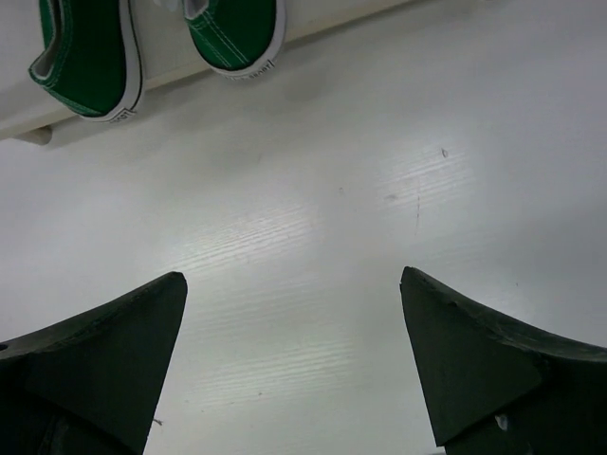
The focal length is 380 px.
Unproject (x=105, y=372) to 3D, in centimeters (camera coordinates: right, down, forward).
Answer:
(-4.8, 3.4, 9.0)

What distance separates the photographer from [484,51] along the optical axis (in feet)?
1.011

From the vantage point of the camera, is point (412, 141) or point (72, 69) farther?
point (412, 141)

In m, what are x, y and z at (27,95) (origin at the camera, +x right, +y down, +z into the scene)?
(-0.246, -0.119, 0.327)

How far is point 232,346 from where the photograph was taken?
13.93 inches

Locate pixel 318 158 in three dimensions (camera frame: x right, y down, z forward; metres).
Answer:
(0.012, -0.064, 0.337)

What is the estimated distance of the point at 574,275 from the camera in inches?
11.52

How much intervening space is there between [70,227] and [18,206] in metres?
0.073

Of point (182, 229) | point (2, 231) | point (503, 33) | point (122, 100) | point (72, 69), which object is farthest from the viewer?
point (2, 231)

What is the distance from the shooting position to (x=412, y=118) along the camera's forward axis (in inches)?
12.60

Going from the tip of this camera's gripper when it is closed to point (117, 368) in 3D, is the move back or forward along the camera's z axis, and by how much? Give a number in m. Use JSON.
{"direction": "back", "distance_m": 0.054}

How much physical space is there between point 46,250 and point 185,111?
216mm

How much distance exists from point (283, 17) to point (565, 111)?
0.761ft

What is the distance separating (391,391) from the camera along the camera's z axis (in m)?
0.322

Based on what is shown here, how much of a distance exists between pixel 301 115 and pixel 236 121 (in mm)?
63

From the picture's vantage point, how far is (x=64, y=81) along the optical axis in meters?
0.241

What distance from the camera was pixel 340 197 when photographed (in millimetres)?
332

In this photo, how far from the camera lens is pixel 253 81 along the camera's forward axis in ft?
1.153

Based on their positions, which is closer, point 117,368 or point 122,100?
point 117,368

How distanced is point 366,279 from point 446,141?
13.5cm

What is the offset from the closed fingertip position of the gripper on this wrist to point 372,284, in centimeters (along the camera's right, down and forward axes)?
(6.3, 2.8, 17.7)

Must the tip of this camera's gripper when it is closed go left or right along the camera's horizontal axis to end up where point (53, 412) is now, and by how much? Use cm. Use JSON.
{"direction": "left", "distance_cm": 4.3}

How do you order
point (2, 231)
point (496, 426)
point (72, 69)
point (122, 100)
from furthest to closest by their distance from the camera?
point (2, 231), point (122, 100), point (72, 69), point (496, 426)

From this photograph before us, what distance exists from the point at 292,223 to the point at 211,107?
0.452 feet

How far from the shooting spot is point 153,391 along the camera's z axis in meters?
0.117

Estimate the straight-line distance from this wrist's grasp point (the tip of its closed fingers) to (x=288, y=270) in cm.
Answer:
19.4

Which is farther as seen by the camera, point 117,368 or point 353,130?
point 353,130
